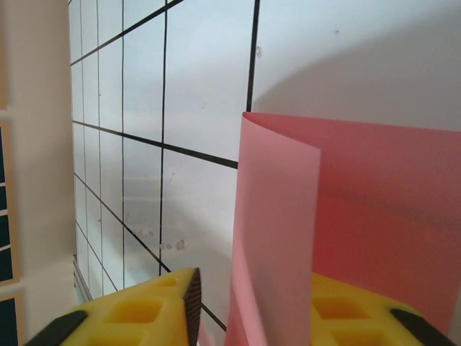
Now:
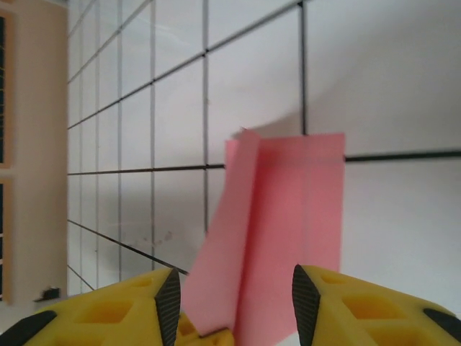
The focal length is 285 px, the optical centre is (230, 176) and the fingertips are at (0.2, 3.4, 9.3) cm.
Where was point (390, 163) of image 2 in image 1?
out of view
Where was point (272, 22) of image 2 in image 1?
out of view
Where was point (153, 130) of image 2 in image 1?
[164, 84]
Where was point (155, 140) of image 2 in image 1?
[166, 98]
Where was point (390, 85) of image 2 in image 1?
out of view
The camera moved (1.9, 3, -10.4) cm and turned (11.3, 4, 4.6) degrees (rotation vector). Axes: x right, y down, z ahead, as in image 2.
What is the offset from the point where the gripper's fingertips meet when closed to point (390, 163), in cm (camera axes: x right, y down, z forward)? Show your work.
Same point in image 1: out of view, so can't triangulate
Estimated depth: about 13.8 cm
Right of the camera = (x - centre x) * depth / focal length = (390 - 230) * 13.8 / 285 = 7.7 cm
Down from the camera = (y - centre y) * depth / focal length = (163 - 176) * 13.8 / 285 = -0.6 cm
Offset = (right, down, depth) - fingertips = (7.7, -0.6, 13.8) - (0.2, 3.4, 9.3) = (7.5, -4.0, 4.5) cm
Would closing now pinch that exact spot? no
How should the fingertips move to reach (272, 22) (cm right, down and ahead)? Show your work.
Same point in image 1: out of view, so can't triangulate
Estimated depth: about 19.2 cm
Right of the camera = (x - centre x) * depth / focal length = (272 - 230) * 19.2 / 285 = 2.8 cm
Down from the camera = (y - centre y) * depth / focal length = (22 - 176) * 19.2 / 285 = -10.4 cm
Offset = (right, down, depth) - fingertips = (2.8, -10.4, 19.2) - (0.2, 3.4, 9.3) = (2.6, -13.8, 9.9) cm
Would closing now pinch that exact spot? no
